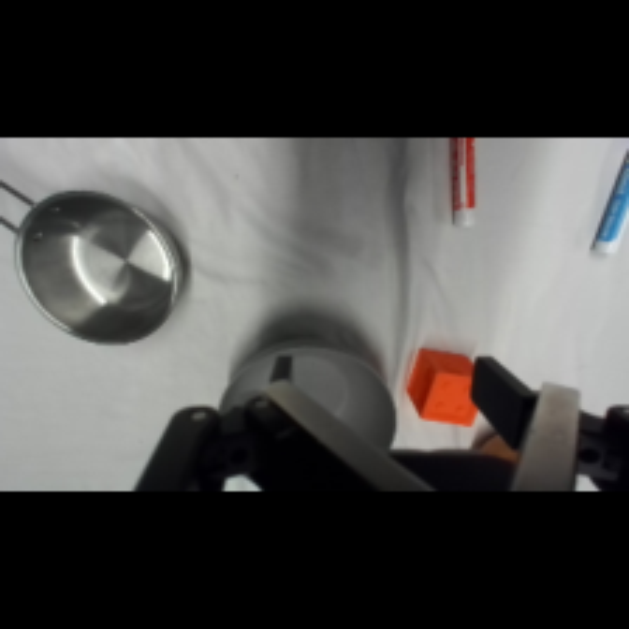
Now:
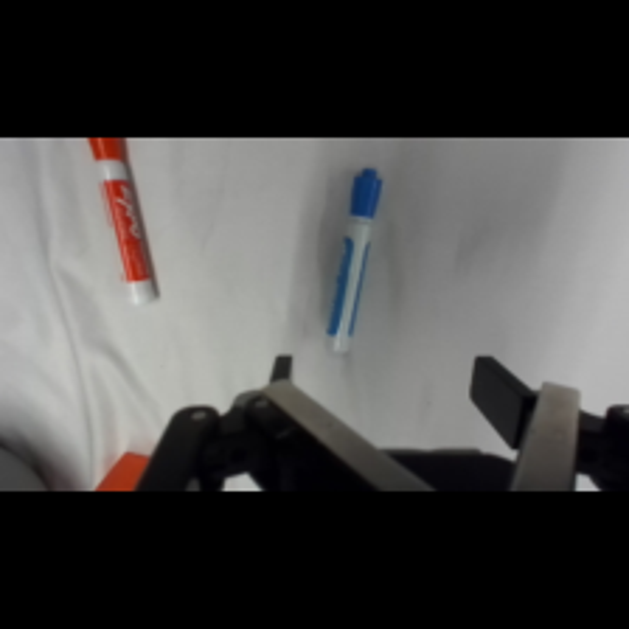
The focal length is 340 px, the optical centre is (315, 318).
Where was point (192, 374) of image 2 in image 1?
[484, 283]
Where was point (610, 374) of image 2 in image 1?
out of view
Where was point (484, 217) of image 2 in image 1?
out of view
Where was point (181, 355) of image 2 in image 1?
[479, 268]
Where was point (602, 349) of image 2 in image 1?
out of view
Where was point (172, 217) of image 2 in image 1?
[496, 159]
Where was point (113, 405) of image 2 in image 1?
[420, 310]
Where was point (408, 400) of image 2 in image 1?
out of view
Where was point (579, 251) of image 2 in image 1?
out of view
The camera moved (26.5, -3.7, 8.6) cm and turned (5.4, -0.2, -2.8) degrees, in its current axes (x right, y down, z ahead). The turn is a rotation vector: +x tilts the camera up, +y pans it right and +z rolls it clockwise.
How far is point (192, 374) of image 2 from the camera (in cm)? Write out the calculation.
Same point in image 1: (484, 283)
Lens distortion: small
Corrected for the turn = (484, 283) rotated by (-5.4, 0.2, 2.8) degrees = (486, 323)
Shift in x = 486 − 192 = 294 px
Pixels from centre = 486 − 315 = 171 px
Depth = (focal length × move right − pixels from centre × move ahead) / shift = (340 × 26.5 − 171 × 8.6) / 294 = (9010 − 1470.6) / 294 = 7539.4 / 294 = 25.6 cm
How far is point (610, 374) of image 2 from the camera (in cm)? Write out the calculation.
Same point in image 1: out of view, so can't triangulate
Depth ≈ 25.3 cm
